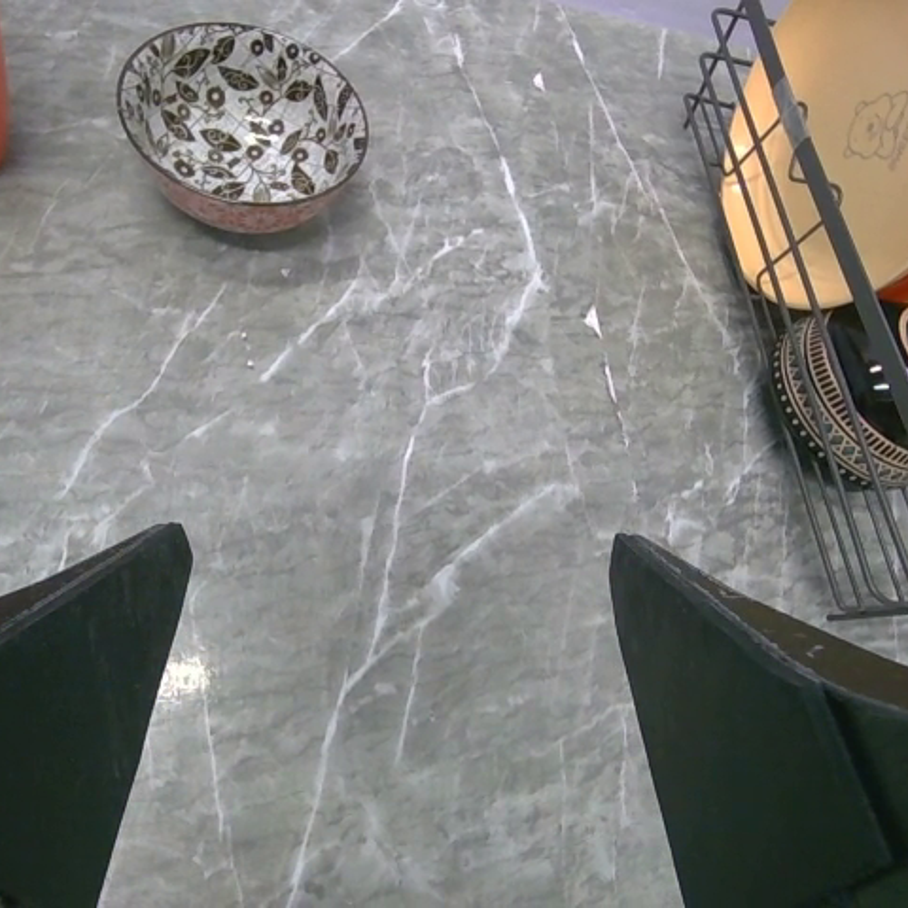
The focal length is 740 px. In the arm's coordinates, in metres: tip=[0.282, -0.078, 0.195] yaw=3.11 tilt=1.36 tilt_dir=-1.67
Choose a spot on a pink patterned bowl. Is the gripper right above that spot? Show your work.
Pink patterned bowl: pixel (250, 133)
Spot straight below the gripper: (286, 693)
Error right in the picture ≈ -0.052 m
Error up in the picture ≈ 0.286 m
Picture right, in the arm's axes = (cos(yaw), sin(yaw)) = (cos(3.11), sin(3.11)) = (-1.000, 0.032)
Picture up, in the arm's axes = (-sin(yaw), cos(yaw)) = (-0.032, -1.000)
Move = error right × picture right + error up × picture up = -0.052 × (-1.000, 0.032) + 0.286 × (-0.032, -1.000) = (0.043, -0.288) m
Target = tip + move = (0.282, -0.078) + (0.043, -0.288) = (0.325, -0.366) m
Distance to move = √(0.043² + (-0.288)²) = 0.291 m
Lined up (within 0.02 m)? 0.291 ≥ 0.02, so no
